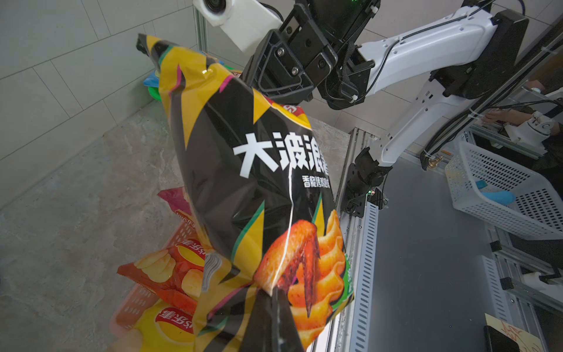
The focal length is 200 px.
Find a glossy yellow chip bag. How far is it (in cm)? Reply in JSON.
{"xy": [276, 286], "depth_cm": 8.5}
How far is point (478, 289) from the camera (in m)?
0.532
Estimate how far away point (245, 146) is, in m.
0.099
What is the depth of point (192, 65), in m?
0.102
